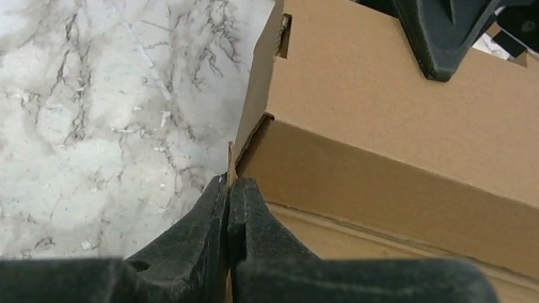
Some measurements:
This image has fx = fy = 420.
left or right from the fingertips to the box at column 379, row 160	Right
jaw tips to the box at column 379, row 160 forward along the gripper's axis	0.8 cm
